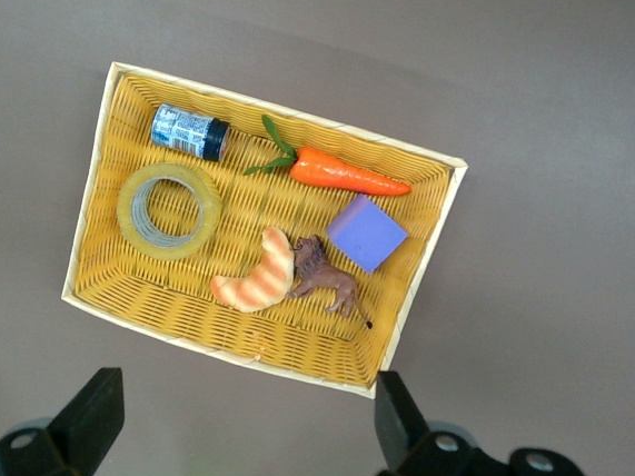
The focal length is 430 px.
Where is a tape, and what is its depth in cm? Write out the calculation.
Pixel: (166, 247)
Edge pixels: (117, 211), (220, 211)
Span in pixels = 220 - 117 = 103 px
True span ≈ 11.5 cm
Distance from the camera = focal length · true span / span in pixels = 430 · 11.5 / 103 = 48.0 cm
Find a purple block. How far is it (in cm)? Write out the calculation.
Pixel: (364, 232)
Edge pixels: (341, 212), (389, 254)
Span in pixels = √((389 - 341)² + (254 - 212)²) = 64 px
True span ≈ 7.2 cm
Distance from the camera = focal length · true span / span in pixels = 430 · 7.2 / 64 = 48.4 cm
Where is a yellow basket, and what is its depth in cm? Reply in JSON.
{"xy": [164, 300], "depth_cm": 53.9}
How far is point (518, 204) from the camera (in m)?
0.53
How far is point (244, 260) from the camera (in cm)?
54.4
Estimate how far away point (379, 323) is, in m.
0.52
